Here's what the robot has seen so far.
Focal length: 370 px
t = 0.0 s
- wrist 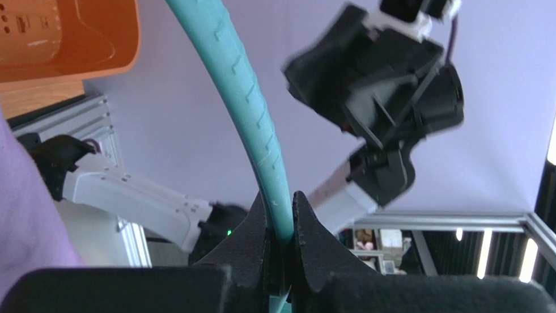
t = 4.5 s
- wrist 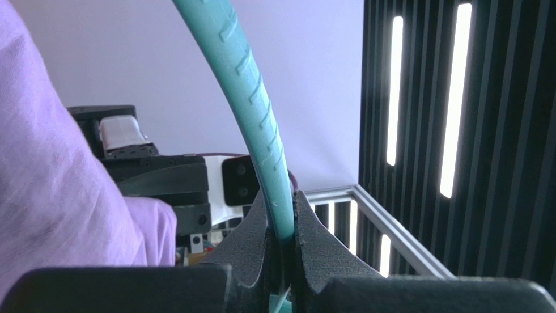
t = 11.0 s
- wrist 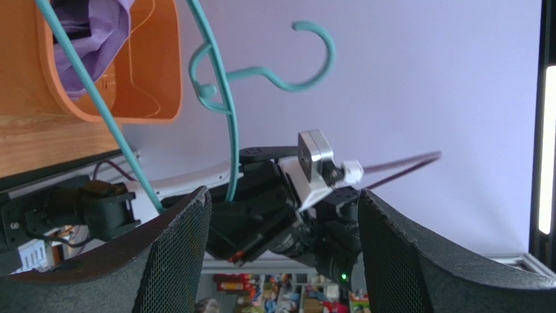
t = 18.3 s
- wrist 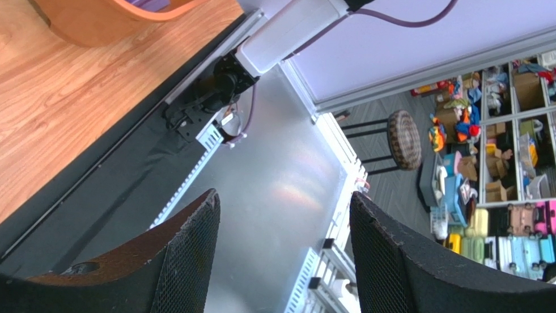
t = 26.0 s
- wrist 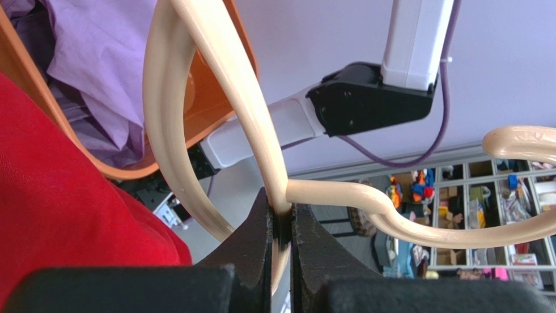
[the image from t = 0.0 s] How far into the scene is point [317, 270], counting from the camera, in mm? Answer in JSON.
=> {"value_mm": 74}
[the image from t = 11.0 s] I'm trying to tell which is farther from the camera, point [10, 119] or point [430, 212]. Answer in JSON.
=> {"value": "point [430, 212]"}
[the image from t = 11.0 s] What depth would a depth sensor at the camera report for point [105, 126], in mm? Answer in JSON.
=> {"value_mm": 786}
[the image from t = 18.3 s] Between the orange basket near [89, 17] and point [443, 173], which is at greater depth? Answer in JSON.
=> {"value": "point [443, 173]"}
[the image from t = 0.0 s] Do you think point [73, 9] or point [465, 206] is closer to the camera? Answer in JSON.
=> {"value": "point [73, 9]"}
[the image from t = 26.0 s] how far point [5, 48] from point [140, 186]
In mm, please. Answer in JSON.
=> {"value_mm": 299}
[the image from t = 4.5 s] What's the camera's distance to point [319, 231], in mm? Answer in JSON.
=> {"value_mm": 100}
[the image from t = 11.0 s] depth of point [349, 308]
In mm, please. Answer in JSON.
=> {"value_mm": 5577}
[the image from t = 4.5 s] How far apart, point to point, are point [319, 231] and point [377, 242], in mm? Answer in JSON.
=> {"value_mm": 3853}
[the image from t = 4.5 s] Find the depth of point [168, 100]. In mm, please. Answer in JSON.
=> {"value_mm": 803}
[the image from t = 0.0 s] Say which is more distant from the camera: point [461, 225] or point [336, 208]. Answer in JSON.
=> {"value": "point [461, 225]"}
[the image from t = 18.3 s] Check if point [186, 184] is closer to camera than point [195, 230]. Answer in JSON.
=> {"value": false}
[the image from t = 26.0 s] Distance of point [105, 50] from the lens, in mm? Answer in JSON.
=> {"value_mm": 394}
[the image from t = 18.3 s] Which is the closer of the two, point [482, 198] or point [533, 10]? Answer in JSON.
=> {"value": "point [533, 10]"}
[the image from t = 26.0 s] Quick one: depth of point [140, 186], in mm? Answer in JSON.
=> {"value_mm": 599}
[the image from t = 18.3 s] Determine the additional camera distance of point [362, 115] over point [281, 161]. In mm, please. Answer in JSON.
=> {"value_mm": 2257}
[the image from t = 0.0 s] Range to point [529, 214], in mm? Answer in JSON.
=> {"value_mm": 767}
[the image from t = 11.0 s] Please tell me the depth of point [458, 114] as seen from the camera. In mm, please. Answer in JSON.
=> {"value_mm": 802}
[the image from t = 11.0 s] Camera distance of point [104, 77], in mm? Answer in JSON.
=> {"value_mm": 744}
